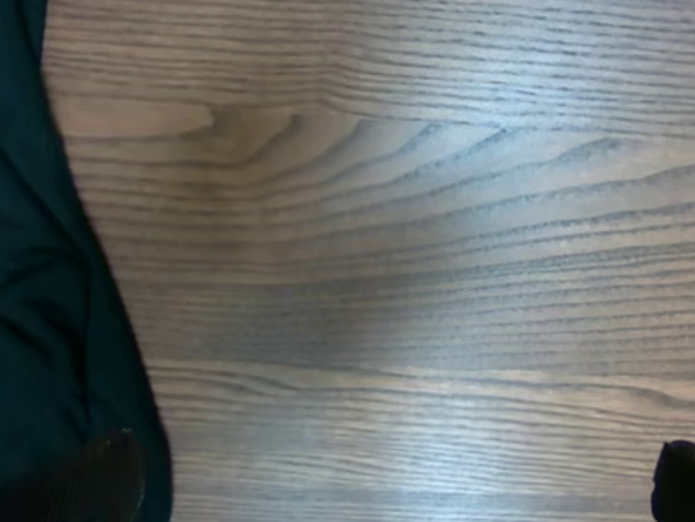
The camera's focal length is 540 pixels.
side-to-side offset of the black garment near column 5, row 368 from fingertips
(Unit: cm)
left by 18.7
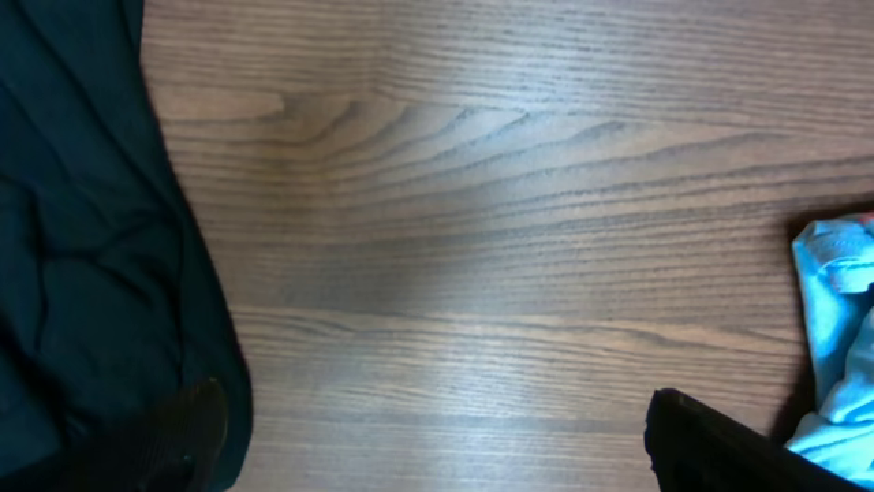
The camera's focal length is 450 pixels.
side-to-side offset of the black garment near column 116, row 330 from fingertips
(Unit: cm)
left by 18.6
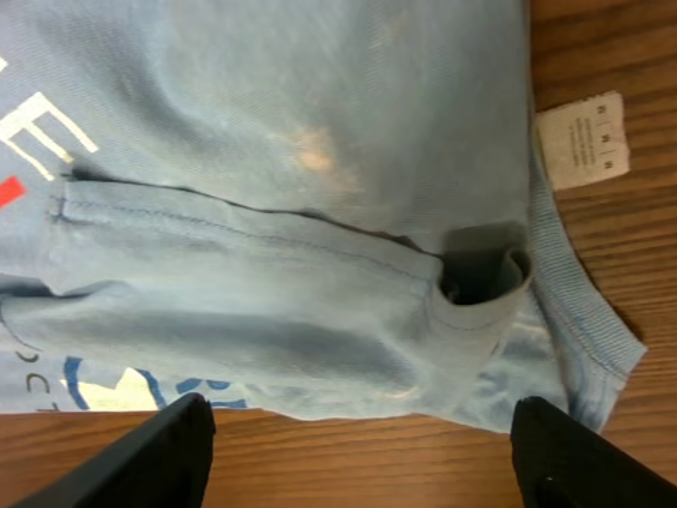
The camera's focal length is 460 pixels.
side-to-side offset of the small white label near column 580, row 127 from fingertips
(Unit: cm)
right by 6.4
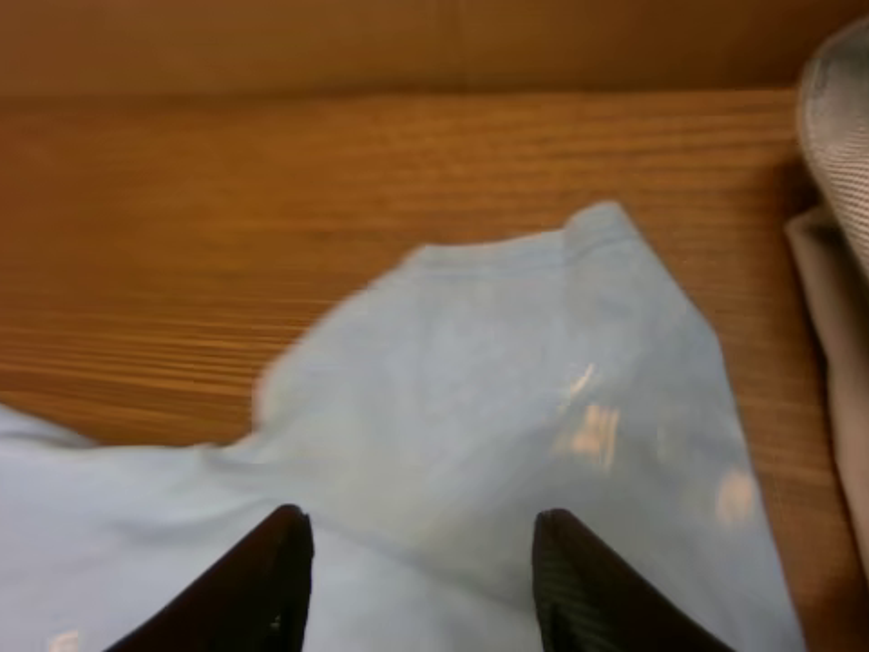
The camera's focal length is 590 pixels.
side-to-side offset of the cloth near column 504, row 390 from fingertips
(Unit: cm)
right by 3.4
